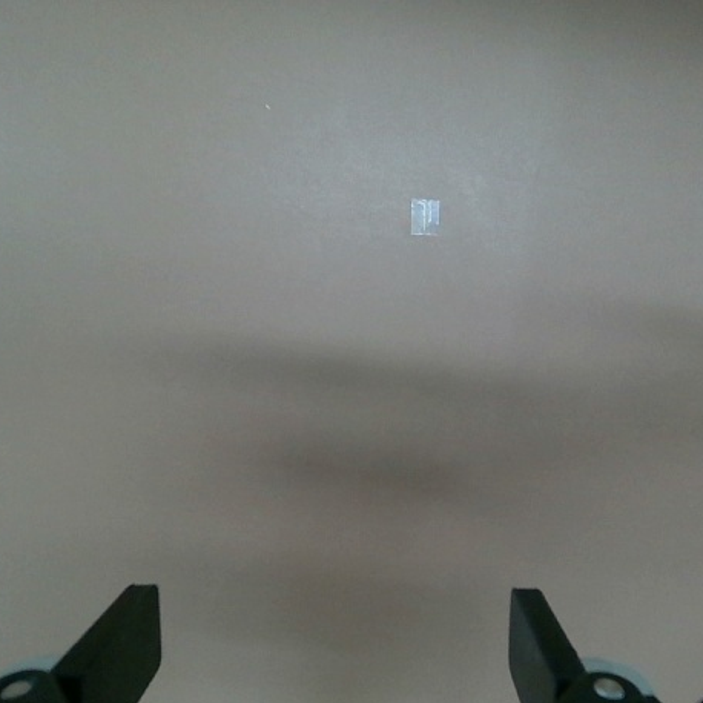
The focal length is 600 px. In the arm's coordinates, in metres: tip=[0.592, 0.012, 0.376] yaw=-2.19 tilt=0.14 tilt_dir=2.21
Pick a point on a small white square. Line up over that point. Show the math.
Small white square: at (425, 211)
Spot straight below the gripper: (380, 350)
Gap right in the picture ≈ 0.042 m
Gap up in the picture ≈ 0.122 m
Picture right, in the arm's axes = (cos(yaw), sin(yaw)) = (cos(-2.19), sin(-2.19)) = (-0.580, -0.814)
Picture up, in the arm's axes = (-sin(yaw), cos(yaw)) = (0.814, -0.580)
Move = gap right × picture right + gap up × picture up = 0.042 × (-0.580, -0.814) + 0.122 × (0.814, -0.580) = (0.075, -0.105) m
New position = tip + move = (0.592, 0.012) + (0.075, -0.105) = (0.667, -0.093) m
Length of the move = √(0.075² + (-0.105)²) = 0.129 m
Lined up to begin with (within 0.02 m)? 0.129 ≥ 0.02, so no
